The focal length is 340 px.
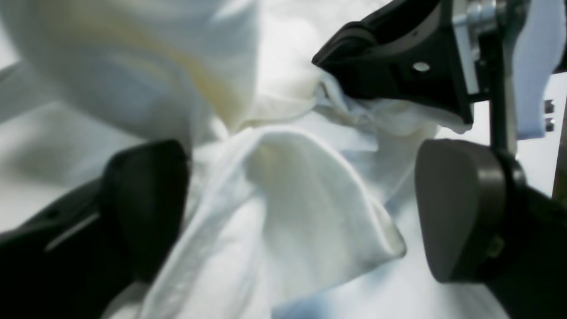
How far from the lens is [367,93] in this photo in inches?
7.38

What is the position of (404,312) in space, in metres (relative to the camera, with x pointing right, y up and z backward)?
(0.066, -0.084, -0.175)

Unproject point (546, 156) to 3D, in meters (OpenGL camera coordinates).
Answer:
(0.243, 0.004, -0.290)

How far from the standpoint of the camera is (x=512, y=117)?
0.12m

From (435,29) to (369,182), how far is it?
3.55 inches

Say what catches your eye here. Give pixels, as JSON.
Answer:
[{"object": "shirt", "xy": [304, 221]}]

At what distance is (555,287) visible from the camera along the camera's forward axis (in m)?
0.06

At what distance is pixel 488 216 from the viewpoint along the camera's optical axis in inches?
2.64

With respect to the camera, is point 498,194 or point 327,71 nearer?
point 498,194

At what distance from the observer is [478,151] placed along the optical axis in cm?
7.3

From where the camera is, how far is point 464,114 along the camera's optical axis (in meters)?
0.16

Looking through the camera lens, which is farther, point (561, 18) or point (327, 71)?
point (327, 71)

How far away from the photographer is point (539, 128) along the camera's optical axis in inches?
4.44

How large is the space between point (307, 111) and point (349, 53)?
0.04 meters

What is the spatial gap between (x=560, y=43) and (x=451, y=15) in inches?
1.60

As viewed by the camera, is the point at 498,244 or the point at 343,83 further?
the point at 343,83

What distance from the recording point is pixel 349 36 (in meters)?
0.18

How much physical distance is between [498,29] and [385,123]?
8.4cm
